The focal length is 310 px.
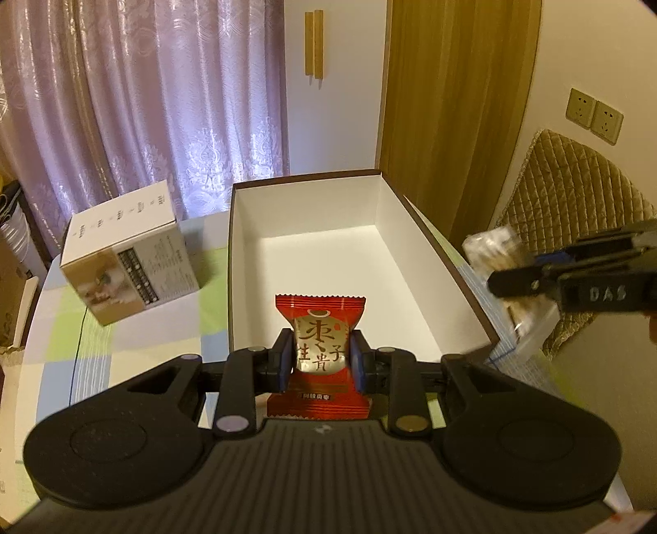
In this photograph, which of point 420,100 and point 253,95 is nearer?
point 420,100

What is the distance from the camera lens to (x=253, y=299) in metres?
0.437

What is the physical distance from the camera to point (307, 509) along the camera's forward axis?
0.037 m

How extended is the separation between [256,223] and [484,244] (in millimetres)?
391

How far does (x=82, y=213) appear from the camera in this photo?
374 millimetres

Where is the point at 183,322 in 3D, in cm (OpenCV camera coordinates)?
(-20.1, 8.8, 40.5)

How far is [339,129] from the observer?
79.8cm

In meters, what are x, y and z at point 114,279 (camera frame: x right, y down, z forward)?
(-0.287, 0.025, 0.352)

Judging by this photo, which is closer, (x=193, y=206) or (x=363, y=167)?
(x=363, y=167)

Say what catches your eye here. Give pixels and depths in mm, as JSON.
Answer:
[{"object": "open brown box", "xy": [444, 279], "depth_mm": 345}, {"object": "checked tablecloth", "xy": [136, 345], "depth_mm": 369}, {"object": "red snack packet", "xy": [319, 353], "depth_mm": 140}, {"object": "swab bag", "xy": [493, 251], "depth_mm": 189}]

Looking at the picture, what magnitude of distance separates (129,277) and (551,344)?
986 mm

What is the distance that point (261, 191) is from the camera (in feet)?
1.538

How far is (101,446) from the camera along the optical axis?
4.2cm

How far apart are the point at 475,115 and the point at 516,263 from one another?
0.651 metres

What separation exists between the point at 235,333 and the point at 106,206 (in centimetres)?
31.6

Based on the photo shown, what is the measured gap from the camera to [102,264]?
12.94 inches

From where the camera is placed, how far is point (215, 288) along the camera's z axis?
45.3 cm
